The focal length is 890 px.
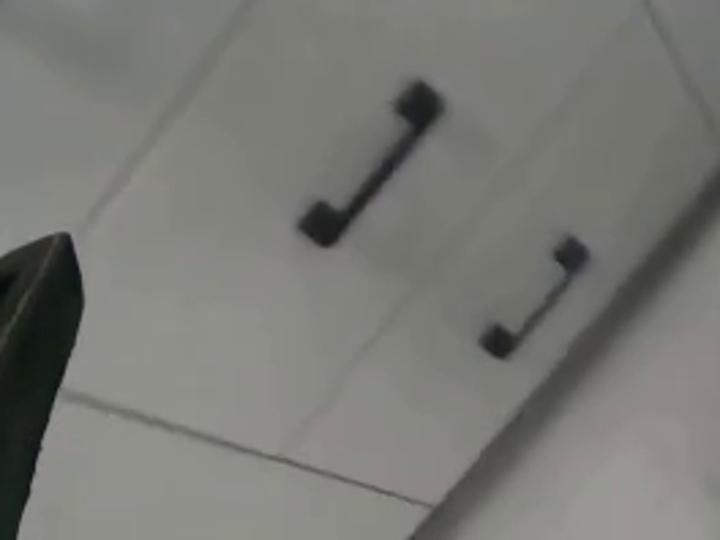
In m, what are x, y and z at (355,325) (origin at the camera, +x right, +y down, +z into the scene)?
(-0.002, 0.033, 0.515)

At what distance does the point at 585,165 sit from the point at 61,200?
1.091ft

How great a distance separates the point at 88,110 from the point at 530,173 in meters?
0.278

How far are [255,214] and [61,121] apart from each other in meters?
0.108

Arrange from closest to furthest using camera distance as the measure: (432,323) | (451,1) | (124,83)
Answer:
1. (124,83)
2. (451,1)
3. (432,323)

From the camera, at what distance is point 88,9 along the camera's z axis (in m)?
0.333

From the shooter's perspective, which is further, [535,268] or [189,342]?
[535,268]

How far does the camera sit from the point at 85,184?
1.212ft

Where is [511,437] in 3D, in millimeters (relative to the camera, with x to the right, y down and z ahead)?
(119, 132, 702)

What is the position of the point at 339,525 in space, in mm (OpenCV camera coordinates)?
(-14, 178, 619)

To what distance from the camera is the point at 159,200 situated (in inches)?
15.52

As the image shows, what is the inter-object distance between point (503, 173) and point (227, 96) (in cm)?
19.5

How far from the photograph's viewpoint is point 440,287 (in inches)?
21.44

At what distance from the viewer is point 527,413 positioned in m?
0.698

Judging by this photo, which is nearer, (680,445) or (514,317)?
(514,317)

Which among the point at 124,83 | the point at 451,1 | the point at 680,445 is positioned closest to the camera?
the point at 124,83

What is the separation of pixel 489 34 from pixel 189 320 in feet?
0.681

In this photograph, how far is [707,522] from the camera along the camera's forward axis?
0.710 m

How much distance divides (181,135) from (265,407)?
185mm

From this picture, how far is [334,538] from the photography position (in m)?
0.623

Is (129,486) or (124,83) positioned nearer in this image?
(124,83)

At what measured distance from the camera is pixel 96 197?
37.5cm

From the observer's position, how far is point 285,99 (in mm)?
406
